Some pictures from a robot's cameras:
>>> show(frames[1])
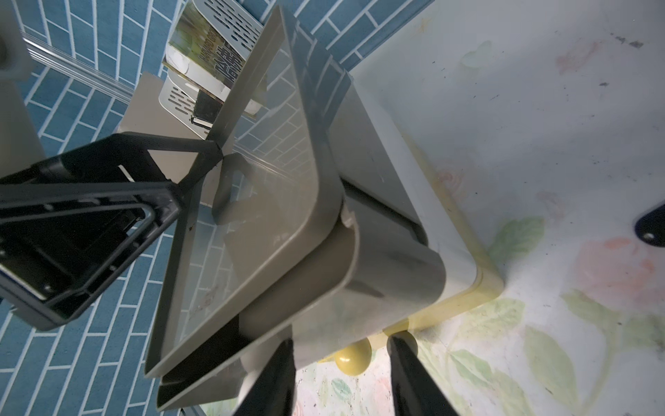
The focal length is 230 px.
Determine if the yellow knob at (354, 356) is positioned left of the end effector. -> Nope.
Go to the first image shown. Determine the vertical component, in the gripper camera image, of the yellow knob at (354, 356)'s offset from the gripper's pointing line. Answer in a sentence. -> Seen from the wrist camera, the yellow knob at (354, 356) sits off the gripper axis vertically, at 7.7 cm down.
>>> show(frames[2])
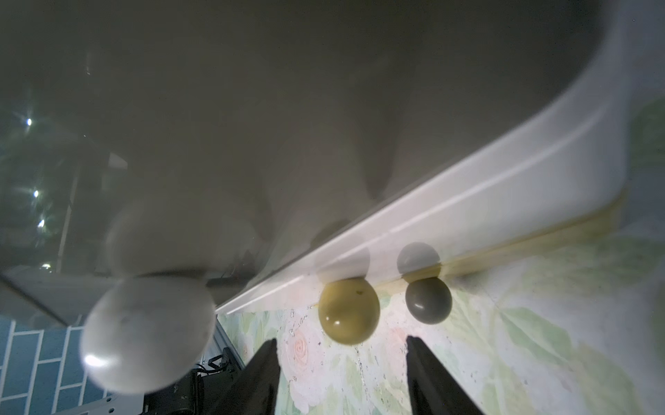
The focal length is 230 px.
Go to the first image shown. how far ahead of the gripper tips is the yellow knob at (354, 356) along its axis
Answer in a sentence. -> The along-axis distance from the fingertips to the yellow knob at (354, 356) works out to 5.0 cm.
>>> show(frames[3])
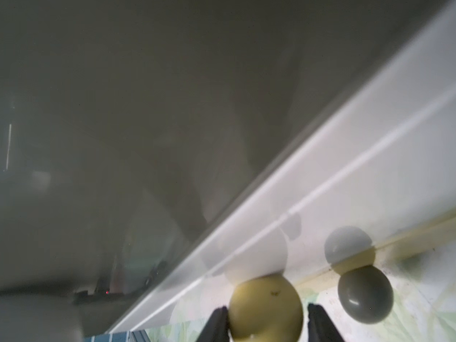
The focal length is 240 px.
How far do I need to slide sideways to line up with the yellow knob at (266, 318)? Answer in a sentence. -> The lateral offset of the yellow knob at (266, 318) from the gripper fingertips is 0.1 cm right.
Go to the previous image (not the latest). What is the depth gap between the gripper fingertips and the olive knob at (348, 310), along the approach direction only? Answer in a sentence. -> The olive knob at (348, 310) lies ahead of the gripper tips, along the gripper axis, by 1.4 cm.
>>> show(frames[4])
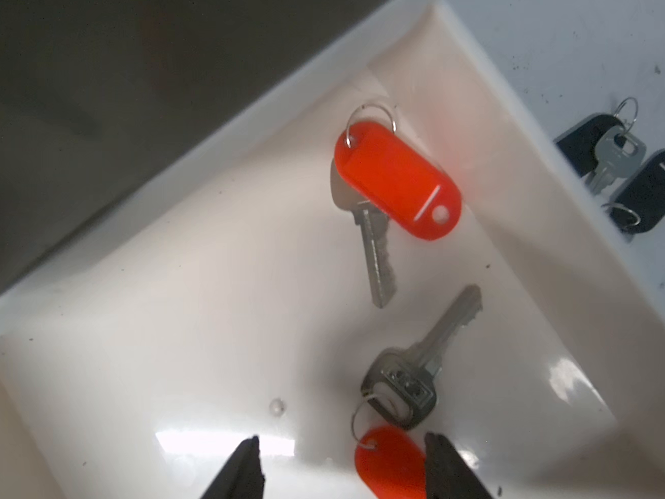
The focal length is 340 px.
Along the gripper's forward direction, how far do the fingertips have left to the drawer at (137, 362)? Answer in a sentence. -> The approach-axis offset between the TCP and the drawer at (137, 362) is 4.3 cm.
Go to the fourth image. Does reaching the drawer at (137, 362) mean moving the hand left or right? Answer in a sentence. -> To bring the tool in line with the drawer at (137, 362), nudge it left.
